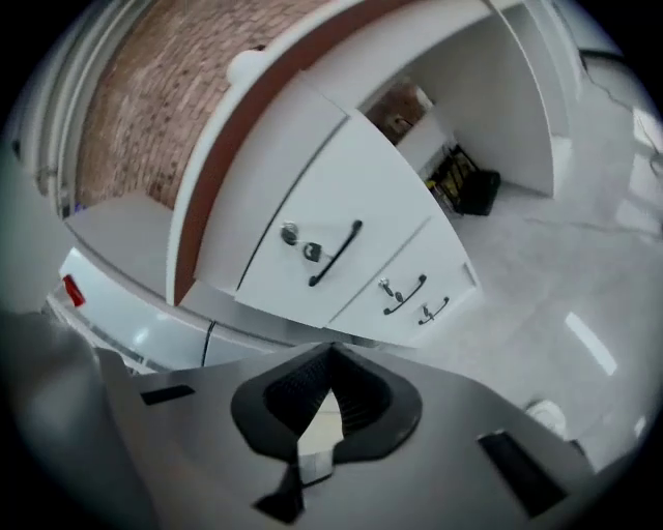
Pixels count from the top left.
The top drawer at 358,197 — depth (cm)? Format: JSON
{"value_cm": 17.5}
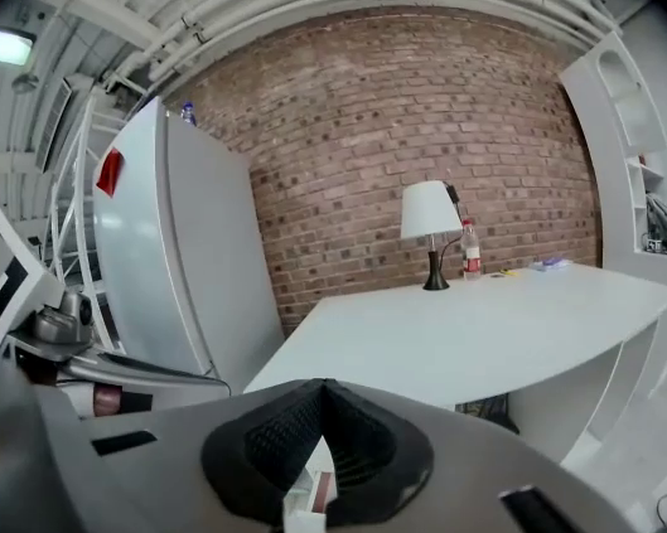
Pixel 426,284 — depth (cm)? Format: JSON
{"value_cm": 64.6}
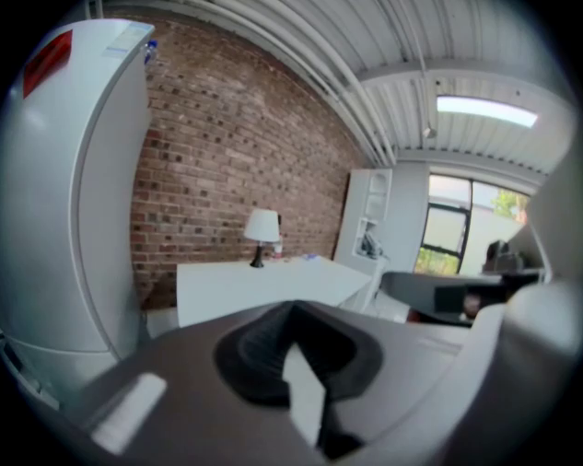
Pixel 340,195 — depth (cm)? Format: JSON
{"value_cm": 174.9}
